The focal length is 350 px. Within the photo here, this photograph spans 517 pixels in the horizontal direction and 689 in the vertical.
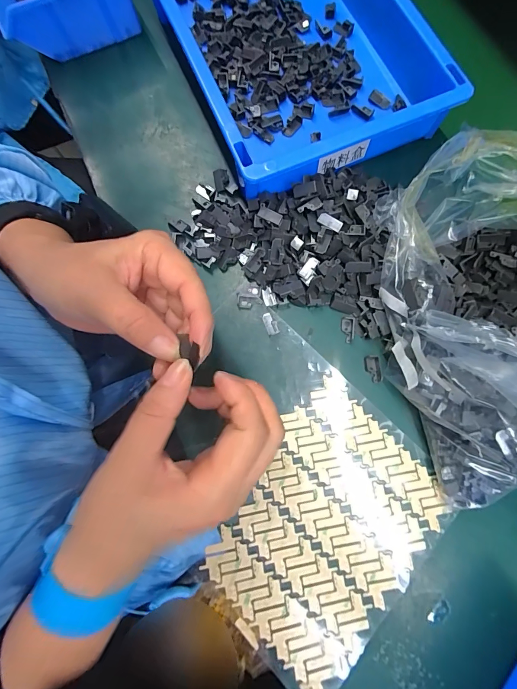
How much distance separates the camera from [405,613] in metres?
0.274

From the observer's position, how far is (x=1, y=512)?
221 millimetres

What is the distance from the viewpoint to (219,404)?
224mm

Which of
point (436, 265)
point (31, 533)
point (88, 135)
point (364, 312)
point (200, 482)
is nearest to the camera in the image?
point (200, 482)

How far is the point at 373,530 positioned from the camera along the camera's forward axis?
28.3 cm

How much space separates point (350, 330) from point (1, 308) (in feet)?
0.811

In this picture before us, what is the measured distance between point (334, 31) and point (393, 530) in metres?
0.479

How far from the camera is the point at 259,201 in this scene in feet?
0.965

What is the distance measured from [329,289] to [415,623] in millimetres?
253

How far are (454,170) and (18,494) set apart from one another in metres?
0.377

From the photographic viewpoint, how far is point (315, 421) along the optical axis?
0.294 m

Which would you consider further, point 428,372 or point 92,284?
point 428,372

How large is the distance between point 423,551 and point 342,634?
0.081 metres

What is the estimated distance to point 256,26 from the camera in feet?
1.030

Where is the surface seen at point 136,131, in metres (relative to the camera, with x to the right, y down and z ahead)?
(-0.124, -0.222, 0.337)

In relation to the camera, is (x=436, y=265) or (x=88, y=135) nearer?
(x=436, y=265)

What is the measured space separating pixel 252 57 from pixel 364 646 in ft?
1.658

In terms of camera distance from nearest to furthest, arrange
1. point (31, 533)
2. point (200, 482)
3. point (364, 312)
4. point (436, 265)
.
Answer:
point (200, 482)
point (31, 533)
point (436, 265)
point (364, 312)

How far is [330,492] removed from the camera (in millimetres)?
289

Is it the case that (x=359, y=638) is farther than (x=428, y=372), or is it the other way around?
(x=359, y=638)

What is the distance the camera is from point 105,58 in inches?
13.54

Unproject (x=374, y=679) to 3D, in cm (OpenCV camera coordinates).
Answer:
(8.4, 22.9, 27.4)

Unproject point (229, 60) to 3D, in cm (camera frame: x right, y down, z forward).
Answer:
(-2.9, -29.2, 31.7)
